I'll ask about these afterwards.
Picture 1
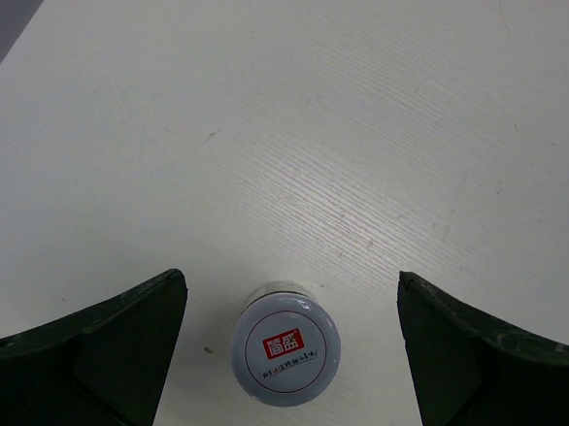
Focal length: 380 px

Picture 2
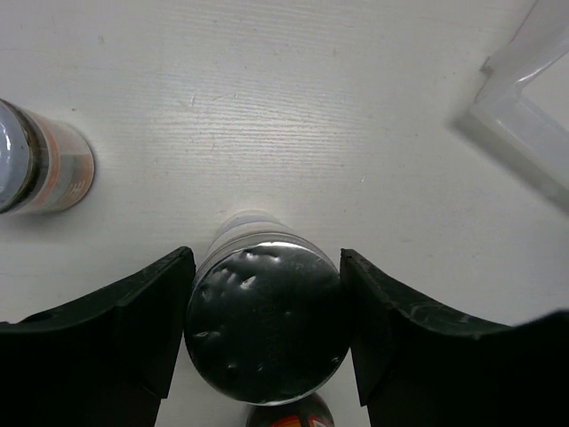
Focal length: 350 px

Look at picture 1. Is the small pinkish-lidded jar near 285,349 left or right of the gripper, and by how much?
Left 0.004 metres.
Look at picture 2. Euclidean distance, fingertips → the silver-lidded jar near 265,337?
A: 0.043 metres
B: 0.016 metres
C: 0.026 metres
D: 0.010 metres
A
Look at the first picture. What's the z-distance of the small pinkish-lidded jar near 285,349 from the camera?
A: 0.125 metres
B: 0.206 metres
B
